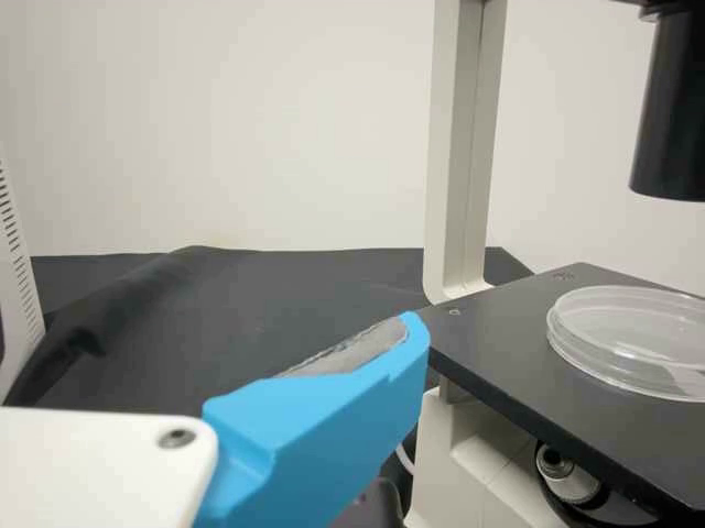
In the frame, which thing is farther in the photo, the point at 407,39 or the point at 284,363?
the point at 407,39

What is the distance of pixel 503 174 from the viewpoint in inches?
35.82

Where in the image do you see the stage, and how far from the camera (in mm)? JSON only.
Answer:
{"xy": [518, 353], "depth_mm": 238}

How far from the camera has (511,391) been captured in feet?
0.682

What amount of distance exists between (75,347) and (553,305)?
54.2 centimetres

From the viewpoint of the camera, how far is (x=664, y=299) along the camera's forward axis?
0.268 m

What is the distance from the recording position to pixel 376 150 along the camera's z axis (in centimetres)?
95.7

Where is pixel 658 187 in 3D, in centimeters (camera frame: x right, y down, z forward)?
(13.0, -3.2, 20.6)

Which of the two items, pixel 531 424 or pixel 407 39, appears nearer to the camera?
pixel 531 424

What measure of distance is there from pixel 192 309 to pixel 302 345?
21.6 centimetres

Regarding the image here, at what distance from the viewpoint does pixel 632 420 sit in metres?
0.188

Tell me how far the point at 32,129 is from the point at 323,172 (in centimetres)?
58.1

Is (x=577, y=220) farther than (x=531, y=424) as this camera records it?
Yes

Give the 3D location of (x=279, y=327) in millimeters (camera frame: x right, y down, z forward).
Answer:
(-106, 93, 689)

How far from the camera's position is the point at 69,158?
0.984 metres

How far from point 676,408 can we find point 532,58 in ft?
2.581

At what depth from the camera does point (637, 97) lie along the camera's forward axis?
2.778 feet

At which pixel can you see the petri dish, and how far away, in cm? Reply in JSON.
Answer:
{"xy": [632, 337], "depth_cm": 24.0}

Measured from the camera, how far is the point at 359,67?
0.908m
